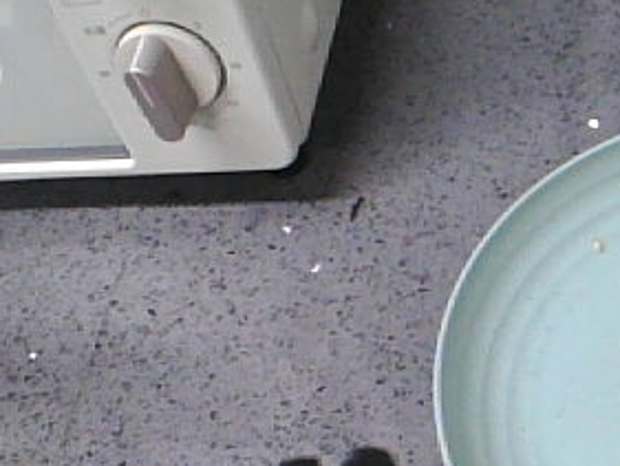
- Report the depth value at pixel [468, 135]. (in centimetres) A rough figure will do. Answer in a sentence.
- The picture puts pixel [468, 135] at a depth of 42 centimetres.
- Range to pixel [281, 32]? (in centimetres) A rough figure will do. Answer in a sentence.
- The range from the camera to pixel [281, 32] is 37 centimetres.
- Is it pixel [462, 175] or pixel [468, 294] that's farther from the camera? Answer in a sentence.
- Comparing pixel [462, 175] with pixel [468, 294], the object at greater depth is pixel [462, 175].
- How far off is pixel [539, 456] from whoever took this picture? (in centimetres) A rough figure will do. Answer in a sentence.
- Relative to the camera, pixel [539, 456] sits at a depth of 31 centimetres.
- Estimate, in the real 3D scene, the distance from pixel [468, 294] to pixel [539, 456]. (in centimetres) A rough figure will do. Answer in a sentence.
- Going straight from pixel [468, 294] to pixel [539, 456] covers 5 centimetres.
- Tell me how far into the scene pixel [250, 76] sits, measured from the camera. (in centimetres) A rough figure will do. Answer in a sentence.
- The distance from the camera to pixel [250, 76] is 36 centimetres.
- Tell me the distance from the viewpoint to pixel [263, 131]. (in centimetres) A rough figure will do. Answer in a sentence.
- Along the camera's viewing axis, pixel [263, 131] is 38 centimetres out.
